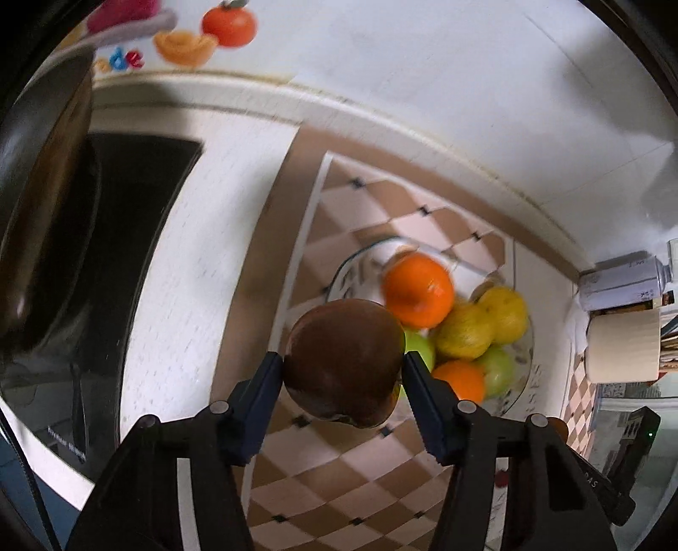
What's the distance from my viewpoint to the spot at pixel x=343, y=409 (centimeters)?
9.1 cm from the camera.

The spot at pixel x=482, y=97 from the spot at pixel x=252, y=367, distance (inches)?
Around 13.0 in.

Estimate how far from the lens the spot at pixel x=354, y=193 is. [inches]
Roughly 10.2 in.

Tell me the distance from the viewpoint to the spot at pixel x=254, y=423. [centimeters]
The depth is 7.2 cm.

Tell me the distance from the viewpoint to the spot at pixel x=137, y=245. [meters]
About 0.186 m.

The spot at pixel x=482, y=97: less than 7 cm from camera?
nope

